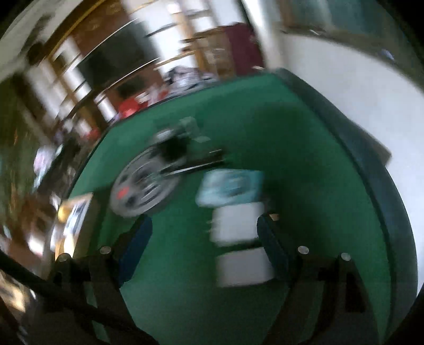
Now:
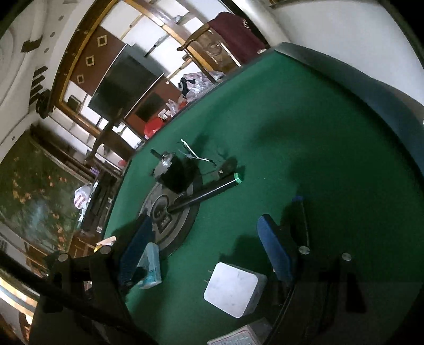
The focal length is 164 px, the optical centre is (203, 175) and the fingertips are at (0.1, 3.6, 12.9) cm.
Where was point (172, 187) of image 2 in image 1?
[164, 157]
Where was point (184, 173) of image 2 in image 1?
[177, 147]
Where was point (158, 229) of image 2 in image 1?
[142, 191]
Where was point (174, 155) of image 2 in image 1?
[174, 129]
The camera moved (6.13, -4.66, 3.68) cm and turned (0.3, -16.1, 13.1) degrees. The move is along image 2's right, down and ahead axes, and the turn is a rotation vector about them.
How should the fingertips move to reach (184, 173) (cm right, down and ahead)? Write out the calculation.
Match in image 1: (177, 147)
Lens distortion: small
Without the rotation = (177, 147) rotated by (-0.3, 16.1, -13.1) degrees = (217, 149)
Parallax in x = 217 - 184 = 33 px
Pixels from centre = 217 - 203 = 14 px
Depth = (focal length * move right - pixels from centre * move ahead) / parallax = (164 * 6.13 - 14 * 3.68) / 33 = (1005.32 - 51.52) / 33 = 953.8 / 33 = 28.9 cm
Right of the camera = (x - centre x) * depth / focal length = (184 - 203) * 28.9 / 164 = -3.3 cm
Down from the camera = (y - centre y) * depth / focal length = (173 - 175) * 28.9 / 164 = -0.4 cm
Offset = (right, down, depth) - fingertips = (-3.3, -0.4, 28.9) - (0.1, 3.6, 12.9) = (-3.4, -4.0, 16.0) cm
Is that point where the fingertips would close? no
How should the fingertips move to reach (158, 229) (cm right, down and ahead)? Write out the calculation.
Match in image 1: (142, 191)
Lens distortion: small
Without the rotation = (142, 191) rotated by (-0.3, 16.1, -13.1) degrees = (195, 199)
Parallax in x = 195 - 158 = 37 px
Pixels from centre = 195 - 203 = -8 px
Depth = (focal length * move right - pixels from centre * move ahead) / parallax = (164 * 6.13 - (-8) * 3.68) / 37 = (1005.32 - (-29.44)) / 37 = 1034.76 / 37 = 28.0 cm
Right of the camera: about -8.3 cm
Down from the camera: about 9.9 cm
Offset = (right, down, depth) - fingertips = (-8.3, 9.9, 28.0) - (0.1, 3.6, 12.9) = (-8.4, 6.3, 15.1) cm
Is that point where the fingertips would close? no
